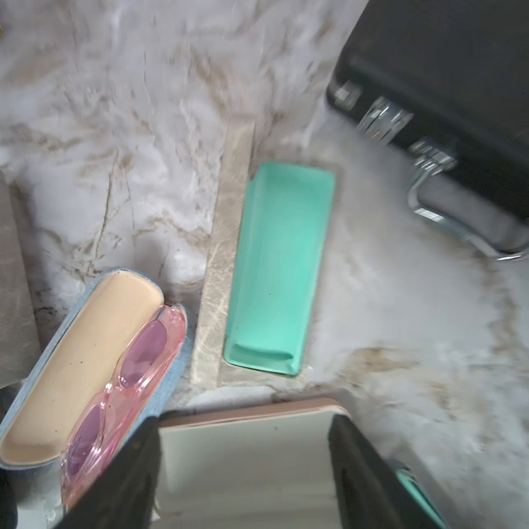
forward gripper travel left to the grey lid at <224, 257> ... 10.1 centimeters
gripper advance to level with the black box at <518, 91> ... 16.9 centimeters
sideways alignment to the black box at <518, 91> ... right by 18.3 centimeters
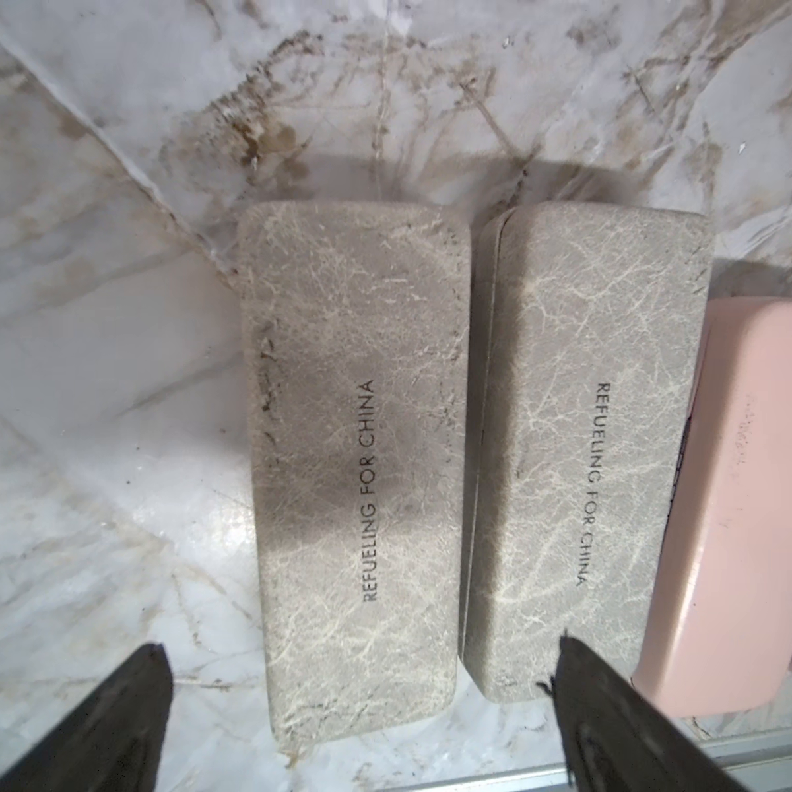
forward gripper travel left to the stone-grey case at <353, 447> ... 4.8 centimeters
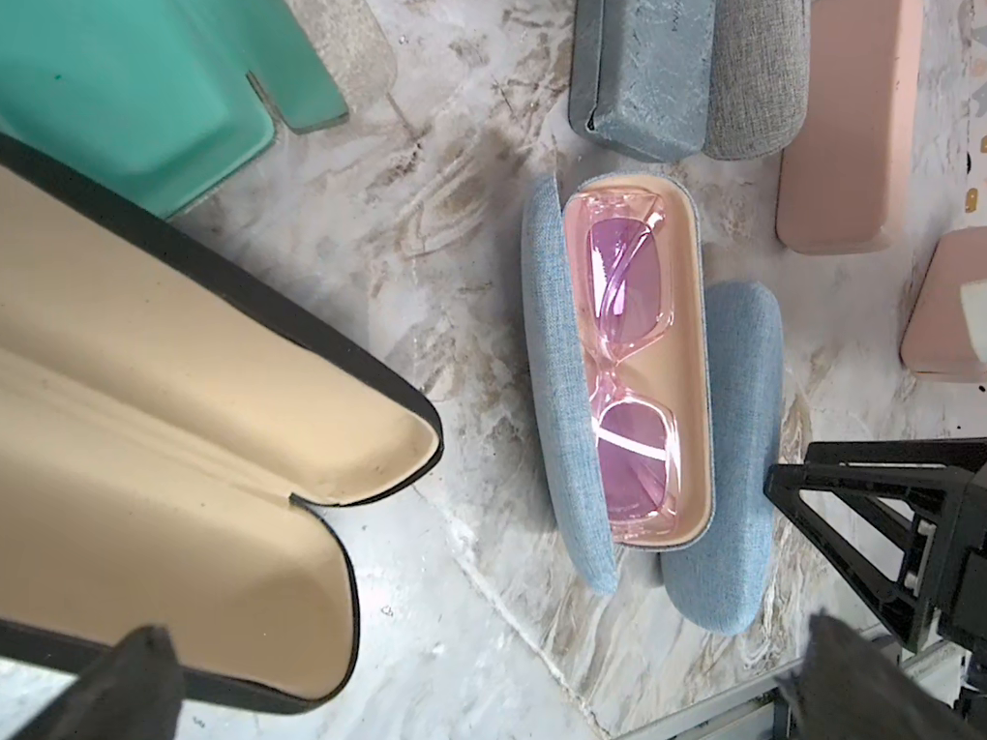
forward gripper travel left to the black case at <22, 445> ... 7.4 centimeters
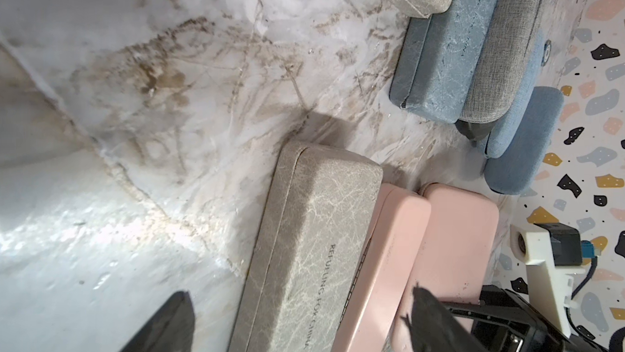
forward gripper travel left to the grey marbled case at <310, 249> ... 6.3 centimeters
